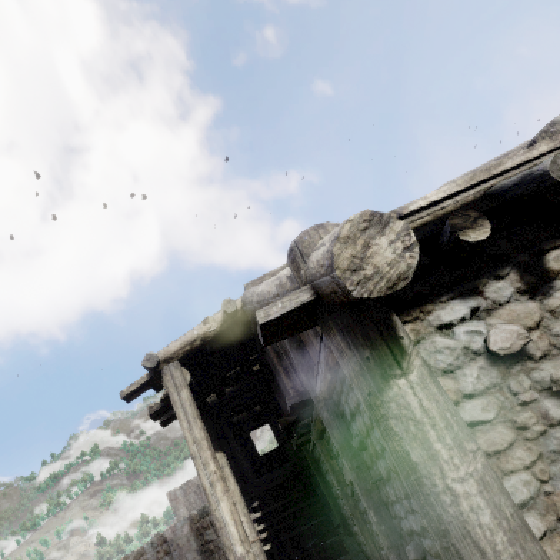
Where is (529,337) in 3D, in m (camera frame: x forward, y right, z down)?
(3.29, 1.78, 0.44)

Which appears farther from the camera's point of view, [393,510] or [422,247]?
[393,510]

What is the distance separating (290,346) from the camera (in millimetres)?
6123

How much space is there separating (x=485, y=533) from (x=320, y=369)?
249 centimetres

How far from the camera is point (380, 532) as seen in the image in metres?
4.79

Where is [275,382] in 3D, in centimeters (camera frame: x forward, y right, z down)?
(1072, -12, 250)

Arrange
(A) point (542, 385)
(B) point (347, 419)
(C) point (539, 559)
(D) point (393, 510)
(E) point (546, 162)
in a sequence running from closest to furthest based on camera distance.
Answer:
(C) point (539, 559) < (A) point (542, 385) < (E) point (546, 162) < (D) point (393, 510) < (B) point (347, 419)

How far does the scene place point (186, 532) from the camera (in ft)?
58.7

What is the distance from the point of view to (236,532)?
277 inches

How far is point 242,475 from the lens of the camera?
11685mm

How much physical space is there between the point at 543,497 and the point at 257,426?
12597 millimetres

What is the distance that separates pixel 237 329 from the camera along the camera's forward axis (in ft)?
32.0

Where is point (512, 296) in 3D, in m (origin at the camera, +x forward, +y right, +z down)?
(3.63, 1.81, 0.16)

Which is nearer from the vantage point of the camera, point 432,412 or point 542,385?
point 432,412

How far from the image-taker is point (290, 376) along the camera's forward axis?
8193mm

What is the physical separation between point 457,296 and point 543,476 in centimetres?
141

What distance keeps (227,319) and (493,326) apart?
629cm

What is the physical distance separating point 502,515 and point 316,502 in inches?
387

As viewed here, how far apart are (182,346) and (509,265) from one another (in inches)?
256

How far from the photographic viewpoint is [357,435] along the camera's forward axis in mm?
4805

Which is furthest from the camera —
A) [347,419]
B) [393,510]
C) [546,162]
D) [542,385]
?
[347,419]

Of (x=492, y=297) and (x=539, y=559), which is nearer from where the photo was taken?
(x=539, y=559)

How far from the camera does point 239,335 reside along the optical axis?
394 inches
